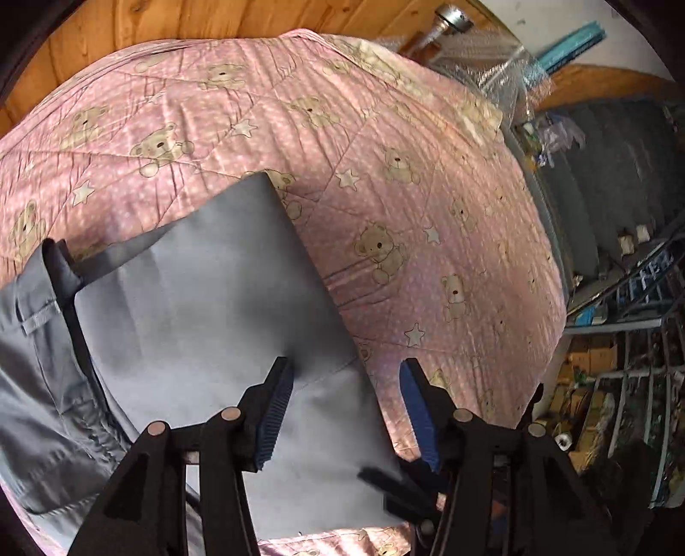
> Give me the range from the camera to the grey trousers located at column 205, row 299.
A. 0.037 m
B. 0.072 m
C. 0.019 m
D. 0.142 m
D
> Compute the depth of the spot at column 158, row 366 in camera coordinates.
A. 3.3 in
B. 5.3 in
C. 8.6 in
B
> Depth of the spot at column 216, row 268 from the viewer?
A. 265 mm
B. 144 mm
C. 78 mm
B
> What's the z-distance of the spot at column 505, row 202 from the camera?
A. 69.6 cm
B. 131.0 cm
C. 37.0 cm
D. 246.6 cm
C
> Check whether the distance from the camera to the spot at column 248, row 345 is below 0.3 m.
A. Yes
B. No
A
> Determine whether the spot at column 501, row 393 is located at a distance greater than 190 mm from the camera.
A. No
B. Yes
B
